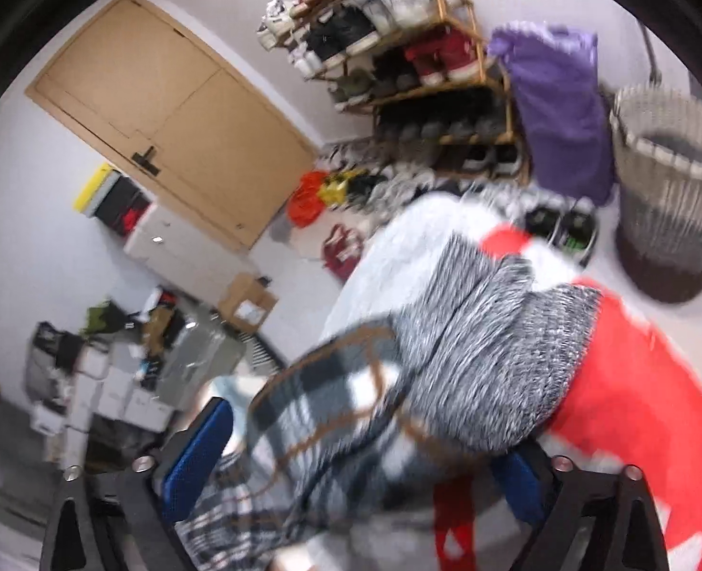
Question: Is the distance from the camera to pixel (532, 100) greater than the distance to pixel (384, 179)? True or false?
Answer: False

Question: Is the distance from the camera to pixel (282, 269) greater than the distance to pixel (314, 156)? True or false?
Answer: False

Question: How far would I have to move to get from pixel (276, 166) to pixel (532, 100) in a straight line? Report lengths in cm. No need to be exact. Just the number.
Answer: 165

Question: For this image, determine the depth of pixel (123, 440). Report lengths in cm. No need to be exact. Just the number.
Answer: 125

